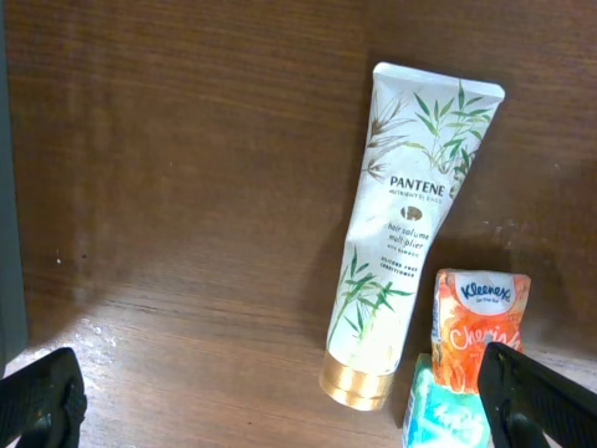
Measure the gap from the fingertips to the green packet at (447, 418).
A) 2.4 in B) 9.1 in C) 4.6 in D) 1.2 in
B) 9.1 in
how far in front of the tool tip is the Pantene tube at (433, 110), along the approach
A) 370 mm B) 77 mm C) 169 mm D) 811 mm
C) 169 mm
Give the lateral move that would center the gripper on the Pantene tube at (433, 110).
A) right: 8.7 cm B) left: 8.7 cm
A) right: 8.7 cm
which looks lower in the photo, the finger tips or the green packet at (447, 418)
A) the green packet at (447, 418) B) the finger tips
A) the green packet at (447, 418)
